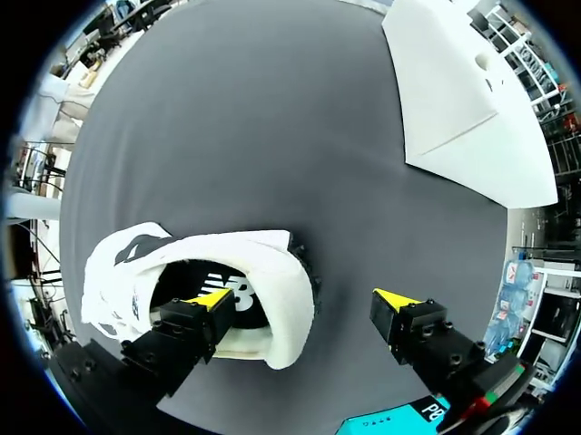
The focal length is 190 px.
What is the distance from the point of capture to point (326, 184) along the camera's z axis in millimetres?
187

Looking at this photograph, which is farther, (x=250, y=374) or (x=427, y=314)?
(x=250, y=374)

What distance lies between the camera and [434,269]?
0.196m

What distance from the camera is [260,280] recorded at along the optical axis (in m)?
0.086

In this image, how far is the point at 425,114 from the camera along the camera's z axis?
0.150m

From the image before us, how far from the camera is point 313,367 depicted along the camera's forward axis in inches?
7.04

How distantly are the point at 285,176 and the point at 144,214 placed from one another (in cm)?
17.5

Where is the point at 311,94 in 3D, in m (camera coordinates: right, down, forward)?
(0.009, -0.153, 0.190)

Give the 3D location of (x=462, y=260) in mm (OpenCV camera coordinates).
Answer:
(228, 54, 201)

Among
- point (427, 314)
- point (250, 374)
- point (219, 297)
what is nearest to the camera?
point (427, 314)

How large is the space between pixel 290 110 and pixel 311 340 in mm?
256

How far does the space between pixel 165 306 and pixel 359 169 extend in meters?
0.200

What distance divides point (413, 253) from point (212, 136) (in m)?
0.263

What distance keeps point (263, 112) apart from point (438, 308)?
0.746ft

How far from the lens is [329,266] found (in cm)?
18.4

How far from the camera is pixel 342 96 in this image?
0.194 metres

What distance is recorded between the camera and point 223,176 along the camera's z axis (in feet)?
0.586

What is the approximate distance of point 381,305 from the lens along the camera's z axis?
91 millimetres

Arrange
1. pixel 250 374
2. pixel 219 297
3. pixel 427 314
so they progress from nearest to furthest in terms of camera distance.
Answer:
1. pixel 427 314
2. pixel 219 297
3. pixel 250 374

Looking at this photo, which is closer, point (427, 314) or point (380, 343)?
point (427, 314)

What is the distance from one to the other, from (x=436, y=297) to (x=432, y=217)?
10.7 centimetres

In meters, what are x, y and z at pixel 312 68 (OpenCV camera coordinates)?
(0.011, -0.206, 0.193)
